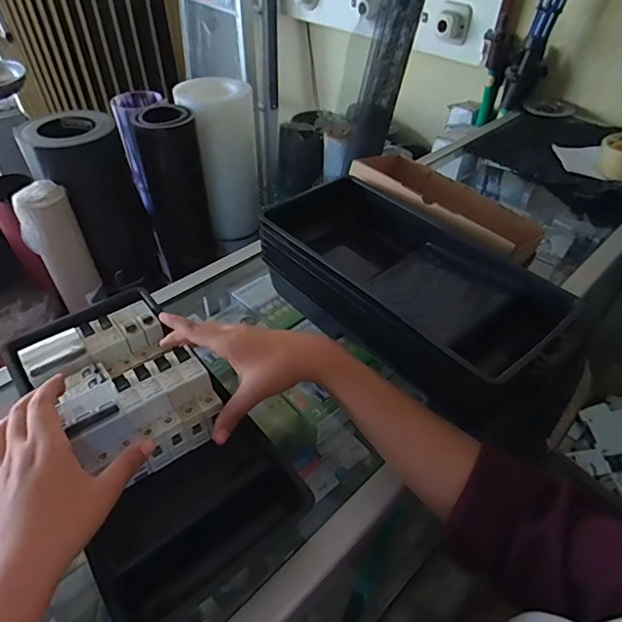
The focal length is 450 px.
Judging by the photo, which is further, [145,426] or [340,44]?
[340,44]

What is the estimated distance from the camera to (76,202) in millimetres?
1203

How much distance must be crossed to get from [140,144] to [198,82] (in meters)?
0.316

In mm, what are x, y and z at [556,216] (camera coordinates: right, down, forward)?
(481, -185, 880)

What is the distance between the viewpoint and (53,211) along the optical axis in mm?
1122

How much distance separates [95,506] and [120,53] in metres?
2.401

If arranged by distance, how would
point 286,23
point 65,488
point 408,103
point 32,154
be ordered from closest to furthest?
point 65,488 → point 32,154 → point 408,103 → point 286,23

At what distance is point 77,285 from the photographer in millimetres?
1272

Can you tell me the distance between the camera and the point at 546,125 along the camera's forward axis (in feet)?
3.579

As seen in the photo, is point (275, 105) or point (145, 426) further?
point (275, 105)

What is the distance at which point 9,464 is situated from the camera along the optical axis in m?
0.282

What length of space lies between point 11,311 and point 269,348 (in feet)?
4.258

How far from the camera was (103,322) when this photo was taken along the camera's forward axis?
460mm

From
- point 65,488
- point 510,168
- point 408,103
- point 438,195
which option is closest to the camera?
point 65,488

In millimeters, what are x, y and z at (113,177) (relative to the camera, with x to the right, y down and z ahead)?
(-579, -390, 1314)

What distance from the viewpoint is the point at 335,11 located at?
57.83 inches

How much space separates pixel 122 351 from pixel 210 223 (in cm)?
108.8

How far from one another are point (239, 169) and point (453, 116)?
695 mm

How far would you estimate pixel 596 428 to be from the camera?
0.715 m

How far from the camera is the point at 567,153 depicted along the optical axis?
0.932 meters

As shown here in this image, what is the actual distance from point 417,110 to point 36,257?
119.2 centimetres

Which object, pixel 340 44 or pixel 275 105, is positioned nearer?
pixel 340 44

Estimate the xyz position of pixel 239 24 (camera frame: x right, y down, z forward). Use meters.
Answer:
(-0.255, -1.029, 1.609)
